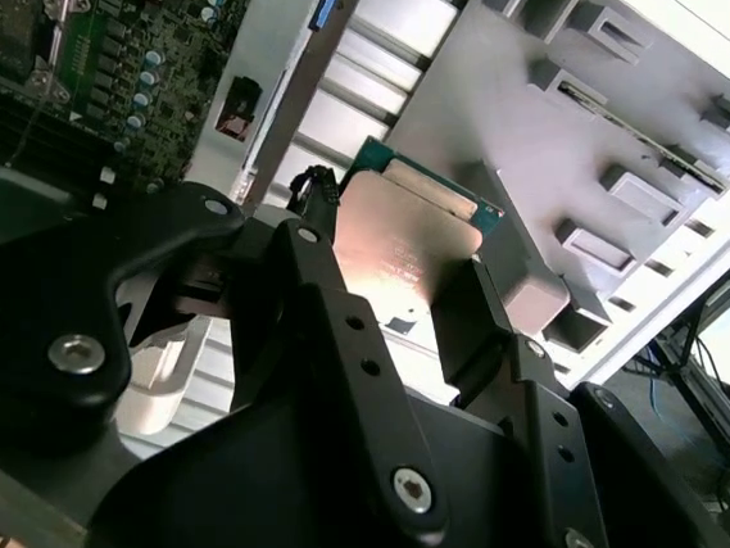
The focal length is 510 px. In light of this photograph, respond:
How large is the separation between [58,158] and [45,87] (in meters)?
0.044

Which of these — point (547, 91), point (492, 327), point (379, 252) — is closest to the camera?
point (492, 327)

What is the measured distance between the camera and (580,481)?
8.3cm

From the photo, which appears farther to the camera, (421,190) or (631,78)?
(631,78)

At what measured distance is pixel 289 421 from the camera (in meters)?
0.074

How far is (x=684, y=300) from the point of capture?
1.349 ft

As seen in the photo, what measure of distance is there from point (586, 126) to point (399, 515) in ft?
1.064

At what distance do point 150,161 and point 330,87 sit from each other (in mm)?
124

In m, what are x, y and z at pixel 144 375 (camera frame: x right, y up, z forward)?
(-0.098, -0.045, 0.224)

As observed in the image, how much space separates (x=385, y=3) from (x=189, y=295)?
0.250 m

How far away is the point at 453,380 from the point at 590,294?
293 mm

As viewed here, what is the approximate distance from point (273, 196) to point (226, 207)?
25.2cm

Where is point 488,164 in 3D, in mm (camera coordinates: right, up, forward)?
(82, 73, 341)

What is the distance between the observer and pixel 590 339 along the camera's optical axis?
0.376 metres

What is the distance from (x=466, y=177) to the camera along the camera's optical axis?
0.346 m

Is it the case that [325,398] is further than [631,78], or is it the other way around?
[631,78]

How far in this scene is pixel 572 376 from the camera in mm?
456

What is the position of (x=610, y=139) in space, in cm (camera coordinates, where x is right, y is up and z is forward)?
(16.0, 8.8, 33.1)

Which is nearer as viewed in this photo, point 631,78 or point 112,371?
point 112,371

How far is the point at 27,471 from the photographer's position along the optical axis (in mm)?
59

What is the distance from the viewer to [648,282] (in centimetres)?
40.2

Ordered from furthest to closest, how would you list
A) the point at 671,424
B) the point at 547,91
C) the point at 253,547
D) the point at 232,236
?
1. the point at 671,424
2. the point at 547,91
3. the point at 232,236
4. the point at 253,547

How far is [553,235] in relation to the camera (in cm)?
37.0
